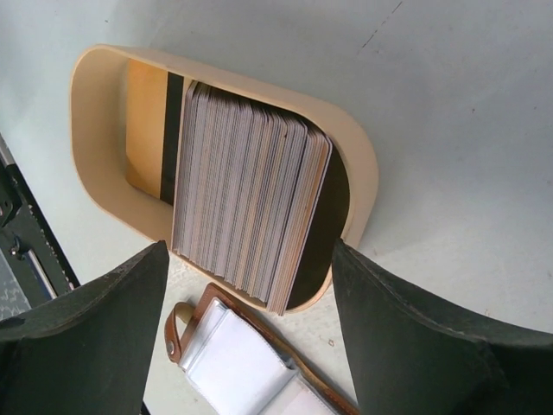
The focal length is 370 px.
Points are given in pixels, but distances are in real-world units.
Measure how far the spot at pixel x=531, y=161 and the spot at pixel x=531, y=121 are from each other. Answer: 1.5 cm.
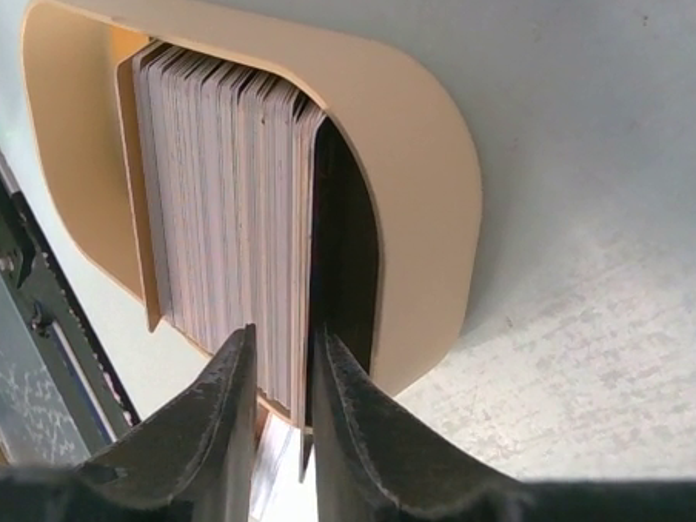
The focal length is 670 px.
Measure how far the spot at pixel x=618, y=391 and the spot at pixel x=288, y=85 are from each other. Answer: 10.4 cm.
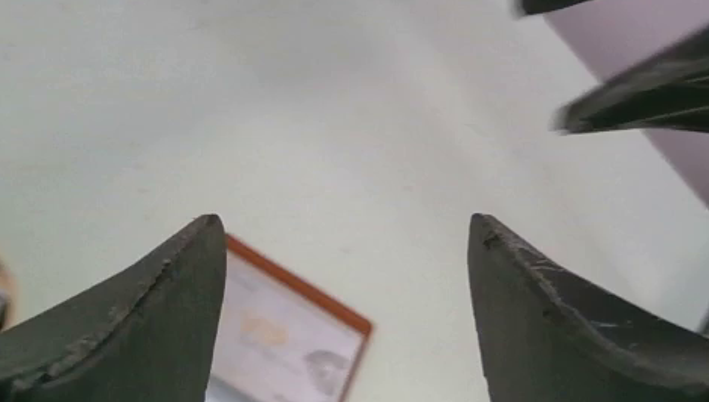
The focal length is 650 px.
Measure how far the spot at pixel x=89, y=298 and the spot at pixel x=502, y=52 are from each other. Answer: 54.8 cm.
